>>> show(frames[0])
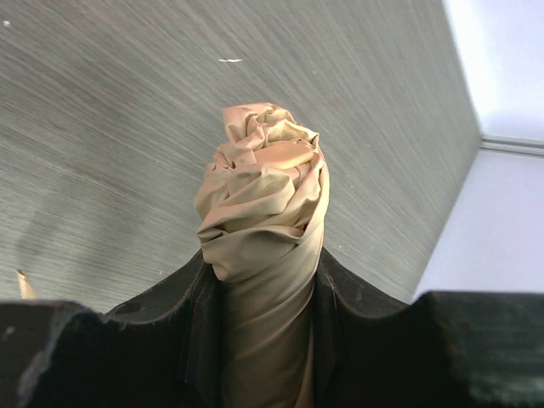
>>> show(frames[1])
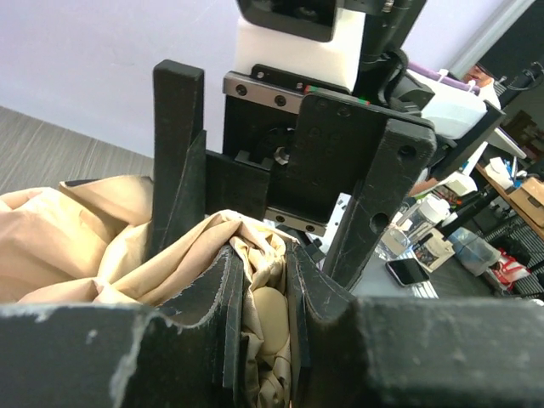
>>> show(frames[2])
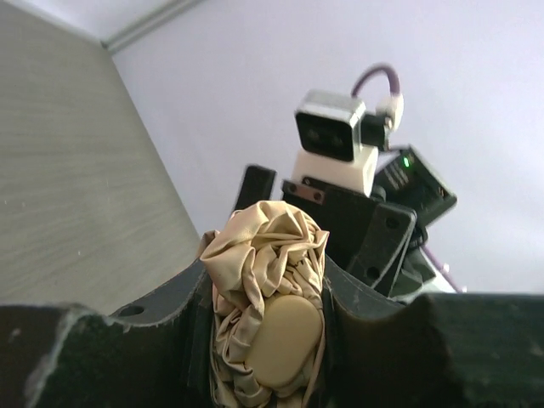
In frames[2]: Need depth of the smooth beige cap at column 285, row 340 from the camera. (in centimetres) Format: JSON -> {"result_cm": 8.5}
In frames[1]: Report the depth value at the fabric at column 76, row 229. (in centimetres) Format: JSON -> {"result_cm": 16.8}
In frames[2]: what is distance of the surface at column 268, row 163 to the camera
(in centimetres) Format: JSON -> {"result_cm": 81.4}
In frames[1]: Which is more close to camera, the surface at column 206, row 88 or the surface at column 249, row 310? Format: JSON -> {"result": "surface at column 249, row 310"}
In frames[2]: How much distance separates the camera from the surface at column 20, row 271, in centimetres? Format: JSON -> {"result_cm": 36.4}
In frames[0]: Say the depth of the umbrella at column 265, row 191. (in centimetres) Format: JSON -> {"result_cm": 9.6}
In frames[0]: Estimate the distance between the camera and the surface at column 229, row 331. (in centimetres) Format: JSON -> {"result_cm": 10.5}
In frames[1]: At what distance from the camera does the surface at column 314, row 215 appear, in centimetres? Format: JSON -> {"result_cm": 20.2}
